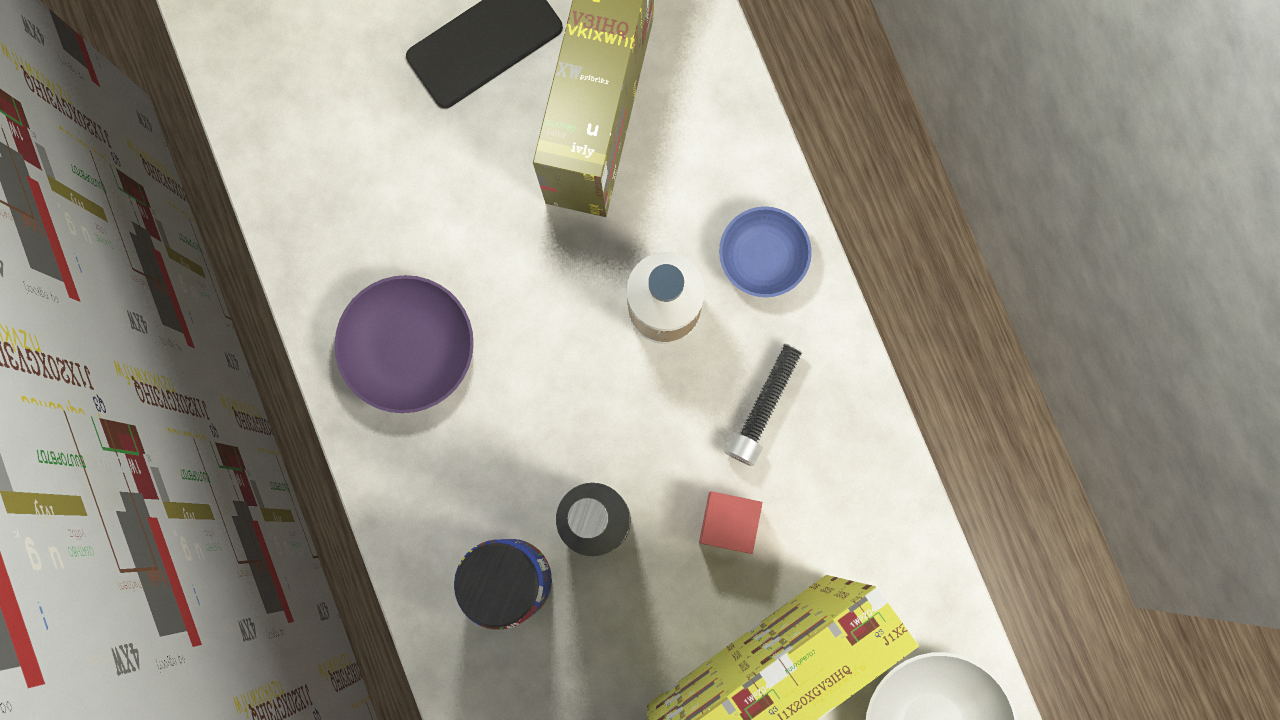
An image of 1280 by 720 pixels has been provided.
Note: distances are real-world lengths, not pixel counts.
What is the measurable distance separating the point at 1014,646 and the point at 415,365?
1035mm

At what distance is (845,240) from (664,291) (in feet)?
2.907

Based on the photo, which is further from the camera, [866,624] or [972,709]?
[972,709]

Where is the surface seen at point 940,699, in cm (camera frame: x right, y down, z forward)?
(26.9, 30.4, 127.9)

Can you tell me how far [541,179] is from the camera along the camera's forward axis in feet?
4.080

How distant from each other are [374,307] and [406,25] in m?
0.275

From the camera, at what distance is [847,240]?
6.634ft

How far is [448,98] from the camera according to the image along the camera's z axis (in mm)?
1344

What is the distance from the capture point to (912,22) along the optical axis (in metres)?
1.921

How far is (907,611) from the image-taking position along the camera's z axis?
1.292 meters

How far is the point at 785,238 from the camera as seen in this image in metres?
1.328

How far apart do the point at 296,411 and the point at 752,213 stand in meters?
0.922

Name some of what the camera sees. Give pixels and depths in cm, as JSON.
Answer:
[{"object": "block", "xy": [730, 522], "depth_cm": 125.6}, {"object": "jar", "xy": [502, 583], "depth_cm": 116.6}]

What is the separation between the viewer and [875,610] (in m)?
1.009

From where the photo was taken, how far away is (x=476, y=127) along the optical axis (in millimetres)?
1349

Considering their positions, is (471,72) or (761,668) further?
(471,72)

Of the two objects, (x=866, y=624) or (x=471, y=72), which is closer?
(x=866, y=624)

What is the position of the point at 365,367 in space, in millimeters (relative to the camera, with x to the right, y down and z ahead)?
(-253, 7, 1314)
